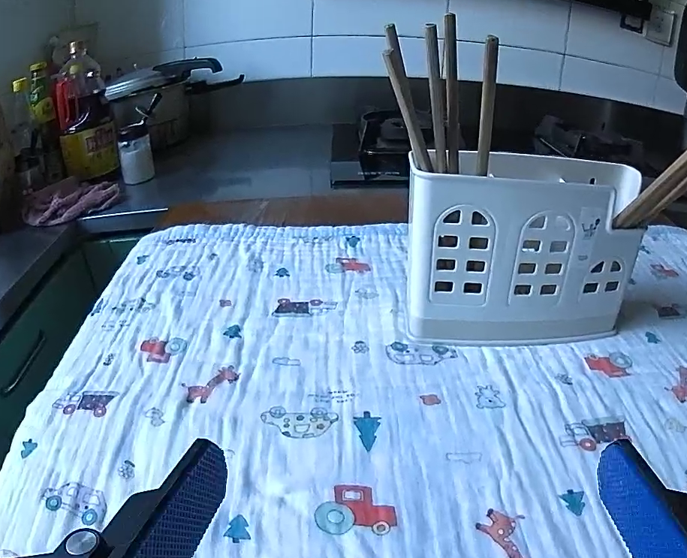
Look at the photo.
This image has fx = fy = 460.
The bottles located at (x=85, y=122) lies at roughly 76.9 cm from the camera.
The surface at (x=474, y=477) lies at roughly 25.6 cm from the camera.
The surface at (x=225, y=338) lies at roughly 39.0 cm from the camera.
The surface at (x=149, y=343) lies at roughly 38.7 cm from the camera.
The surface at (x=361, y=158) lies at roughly 85.3 cm from the camera.
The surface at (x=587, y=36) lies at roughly 101.0 cm from the camera.
